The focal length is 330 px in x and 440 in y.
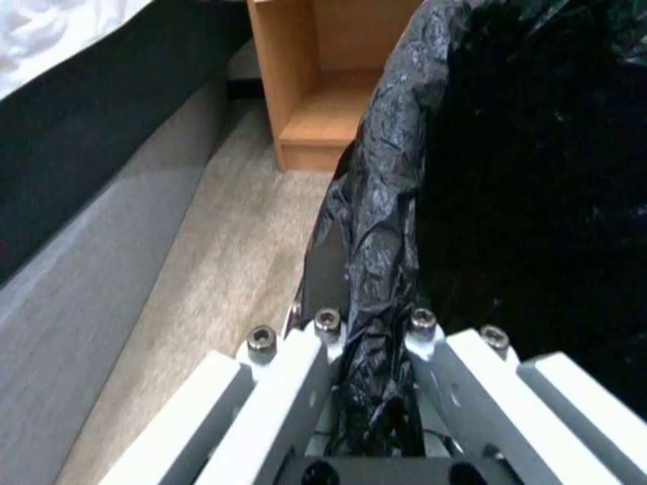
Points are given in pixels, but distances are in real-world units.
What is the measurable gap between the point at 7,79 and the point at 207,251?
0.36 meters

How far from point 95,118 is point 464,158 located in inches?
18.22

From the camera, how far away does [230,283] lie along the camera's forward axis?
576mm

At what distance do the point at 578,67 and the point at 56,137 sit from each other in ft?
1.64

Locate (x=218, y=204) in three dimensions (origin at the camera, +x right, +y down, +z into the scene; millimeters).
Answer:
(-234, -61, 730)

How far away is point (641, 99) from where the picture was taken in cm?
15.3

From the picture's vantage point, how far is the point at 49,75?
362 millimetres

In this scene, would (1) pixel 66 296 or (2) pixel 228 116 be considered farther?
(2) pixel 228 116

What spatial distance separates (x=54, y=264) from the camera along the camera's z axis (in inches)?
15.69

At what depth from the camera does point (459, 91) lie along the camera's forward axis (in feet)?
0.52

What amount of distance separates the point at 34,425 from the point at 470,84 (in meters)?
0.51

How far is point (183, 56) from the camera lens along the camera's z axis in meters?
0.57

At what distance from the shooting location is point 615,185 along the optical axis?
0.18m

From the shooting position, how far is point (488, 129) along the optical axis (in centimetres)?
18.1

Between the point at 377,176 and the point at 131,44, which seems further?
the point at 131,44

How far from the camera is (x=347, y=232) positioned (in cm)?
12.0

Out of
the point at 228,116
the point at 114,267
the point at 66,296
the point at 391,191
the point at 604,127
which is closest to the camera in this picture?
the point at 391,191

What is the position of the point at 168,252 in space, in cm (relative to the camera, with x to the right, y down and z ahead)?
(-30.5, 1.7, 64.5)

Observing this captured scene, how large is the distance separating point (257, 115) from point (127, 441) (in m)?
0.73

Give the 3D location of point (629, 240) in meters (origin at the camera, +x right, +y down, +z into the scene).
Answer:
(0.179, 0.000, 0.190)

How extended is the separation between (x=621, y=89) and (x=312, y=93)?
0.75 meters

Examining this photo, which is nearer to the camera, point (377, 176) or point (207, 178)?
point (377, 176)

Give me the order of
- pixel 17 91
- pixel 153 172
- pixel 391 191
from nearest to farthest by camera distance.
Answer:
pixel 391 191 < pixel 17 91 < pixel 153 172
